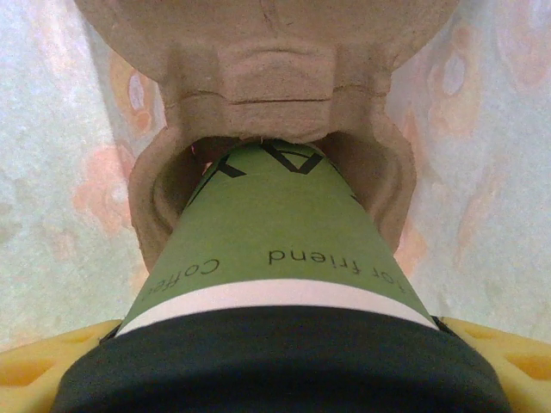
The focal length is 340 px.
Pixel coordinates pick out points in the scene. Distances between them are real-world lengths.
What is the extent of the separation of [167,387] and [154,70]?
0.270ft

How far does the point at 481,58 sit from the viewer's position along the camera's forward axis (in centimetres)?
13.5

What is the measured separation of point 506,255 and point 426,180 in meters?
0.08

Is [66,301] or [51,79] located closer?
[51,79]

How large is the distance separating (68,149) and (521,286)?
0.912 feet

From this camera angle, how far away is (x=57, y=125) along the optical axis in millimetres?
166

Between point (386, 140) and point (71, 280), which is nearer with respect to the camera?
point (386, 140)

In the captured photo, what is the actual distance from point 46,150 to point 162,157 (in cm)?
10.8

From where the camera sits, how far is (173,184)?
0.405 ft

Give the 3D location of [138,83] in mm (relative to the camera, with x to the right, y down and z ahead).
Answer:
(-60, -56, 151)

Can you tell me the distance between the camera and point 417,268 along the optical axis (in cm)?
20.9

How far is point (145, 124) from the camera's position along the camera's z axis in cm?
16.3

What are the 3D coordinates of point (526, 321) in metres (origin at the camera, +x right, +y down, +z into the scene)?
(0.177, 0.079, 0.233)

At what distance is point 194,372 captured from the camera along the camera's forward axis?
0.05 m

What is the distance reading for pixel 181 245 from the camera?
7.9cm

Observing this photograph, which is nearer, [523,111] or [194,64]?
[194,64]

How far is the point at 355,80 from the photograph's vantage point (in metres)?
0.10
